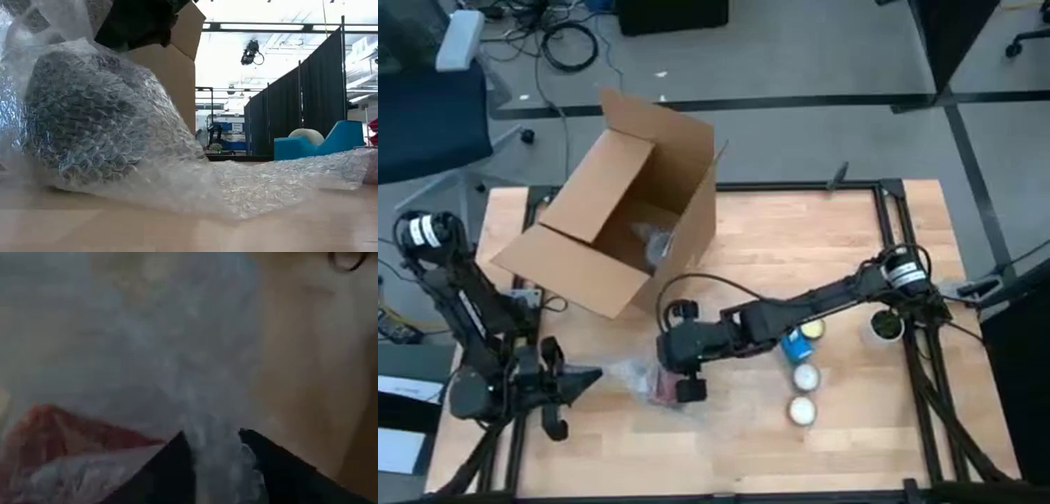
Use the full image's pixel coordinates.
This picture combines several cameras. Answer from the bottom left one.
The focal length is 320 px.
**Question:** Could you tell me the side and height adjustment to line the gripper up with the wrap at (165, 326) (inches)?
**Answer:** Left: 1.2 in and up: 0.1 in

